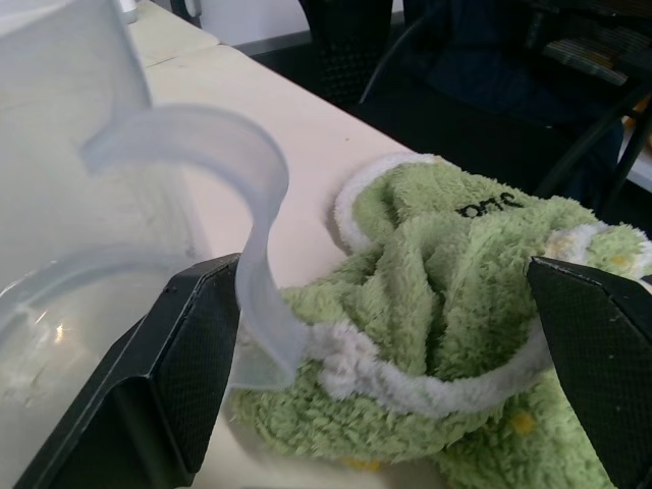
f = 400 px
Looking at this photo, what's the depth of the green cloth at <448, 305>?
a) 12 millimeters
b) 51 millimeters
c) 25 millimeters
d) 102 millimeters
d
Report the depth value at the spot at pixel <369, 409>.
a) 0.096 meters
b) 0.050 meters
a
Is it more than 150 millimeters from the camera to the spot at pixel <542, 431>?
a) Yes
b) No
b
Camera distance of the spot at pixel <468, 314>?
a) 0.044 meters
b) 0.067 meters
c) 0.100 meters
c
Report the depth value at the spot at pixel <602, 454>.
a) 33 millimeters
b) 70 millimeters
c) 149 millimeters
b
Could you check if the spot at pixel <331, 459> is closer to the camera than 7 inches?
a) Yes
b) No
a
